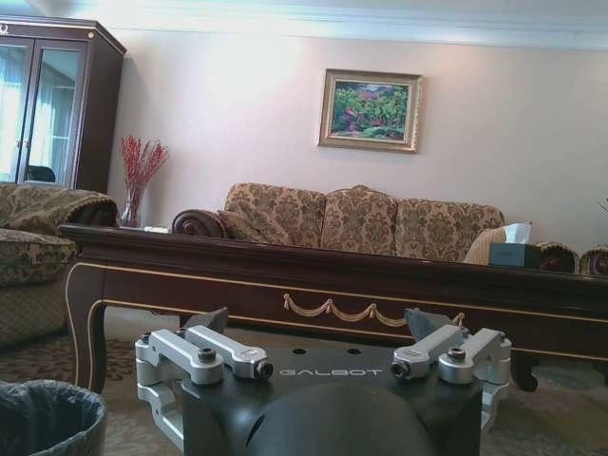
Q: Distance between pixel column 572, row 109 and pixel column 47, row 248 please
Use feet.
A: 11.7
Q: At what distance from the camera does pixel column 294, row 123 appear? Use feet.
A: 10.1
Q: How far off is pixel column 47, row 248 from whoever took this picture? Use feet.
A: 4.5
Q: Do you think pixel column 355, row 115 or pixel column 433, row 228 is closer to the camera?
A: pixel column 433, row 228
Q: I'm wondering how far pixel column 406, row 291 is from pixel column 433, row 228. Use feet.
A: 5.9
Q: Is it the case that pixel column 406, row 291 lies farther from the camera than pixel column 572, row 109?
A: no
